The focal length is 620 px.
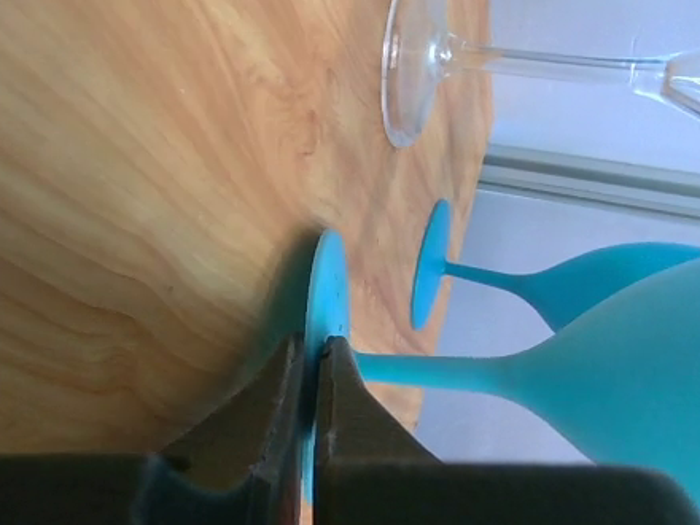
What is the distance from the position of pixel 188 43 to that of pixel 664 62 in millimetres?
166

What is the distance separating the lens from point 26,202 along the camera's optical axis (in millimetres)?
76

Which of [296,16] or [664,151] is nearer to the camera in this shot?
[296,16]

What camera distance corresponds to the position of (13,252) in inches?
2.98

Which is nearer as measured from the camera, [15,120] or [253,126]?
[15,120]

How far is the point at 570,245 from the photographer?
508 millimetres

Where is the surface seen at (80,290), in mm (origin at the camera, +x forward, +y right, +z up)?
(89, -39, -4)

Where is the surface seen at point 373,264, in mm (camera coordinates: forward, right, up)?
(238, 9, -1)

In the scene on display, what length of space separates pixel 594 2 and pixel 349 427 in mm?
332

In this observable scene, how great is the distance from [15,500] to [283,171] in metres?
0.119

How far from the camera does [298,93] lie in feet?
0.475

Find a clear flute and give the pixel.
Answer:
[600, 66]

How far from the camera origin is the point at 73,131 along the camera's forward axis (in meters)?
0.081

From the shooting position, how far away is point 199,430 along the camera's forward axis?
8.8 centimetres

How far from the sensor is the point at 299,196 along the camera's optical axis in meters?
0.158

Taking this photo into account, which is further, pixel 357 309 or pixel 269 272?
pixel 357 309

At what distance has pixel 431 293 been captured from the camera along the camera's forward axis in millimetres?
365

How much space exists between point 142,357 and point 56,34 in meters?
0.054
